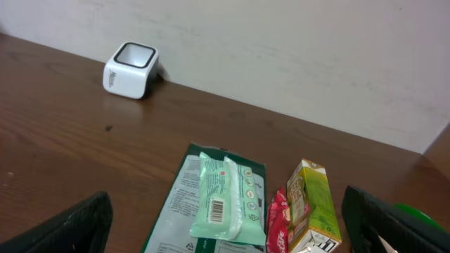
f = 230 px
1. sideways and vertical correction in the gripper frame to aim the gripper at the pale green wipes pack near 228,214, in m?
Right 0.006m and down 0.129m
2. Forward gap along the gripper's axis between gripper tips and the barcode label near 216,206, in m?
~0.128m
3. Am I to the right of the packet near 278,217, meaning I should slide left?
No
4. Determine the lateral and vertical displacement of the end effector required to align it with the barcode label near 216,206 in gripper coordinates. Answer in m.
Left 0.009m and down 0.122m
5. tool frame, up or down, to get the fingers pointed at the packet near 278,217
Down
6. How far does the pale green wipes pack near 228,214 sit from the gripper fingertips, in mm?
~177mm
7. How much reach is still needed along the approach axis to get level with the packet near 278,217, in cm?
~14.8cm
